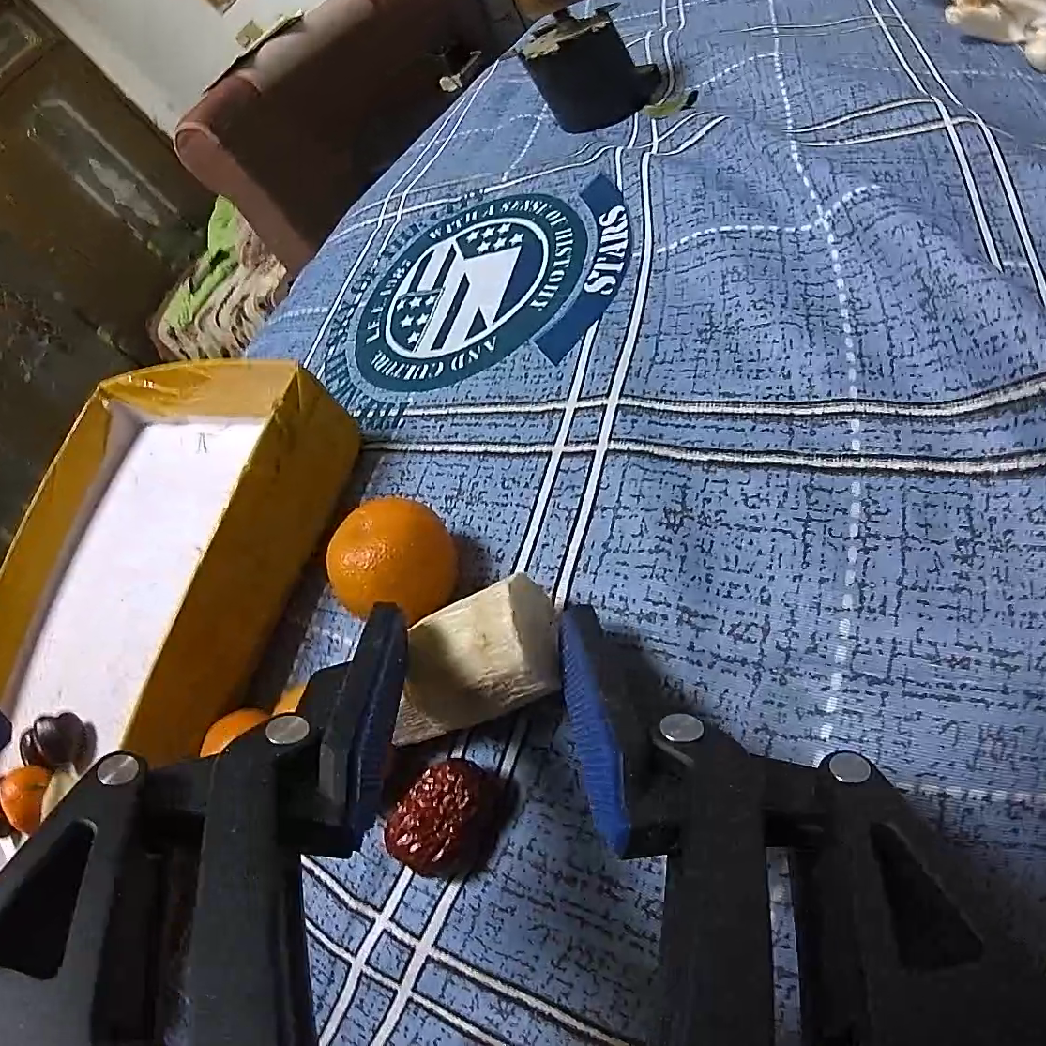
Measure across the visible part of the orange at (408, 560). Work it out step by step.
Physical span: about 3.6 cm
Opposite edges: (327, 552), (460, 566)
Apparent span = sqrt((460 - 327)^2 + (566 - 552)^2) = 134 px
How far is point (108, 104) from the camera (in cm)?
208.9
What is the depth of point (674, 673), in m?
0.111
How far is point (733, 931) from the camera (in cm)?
4.0
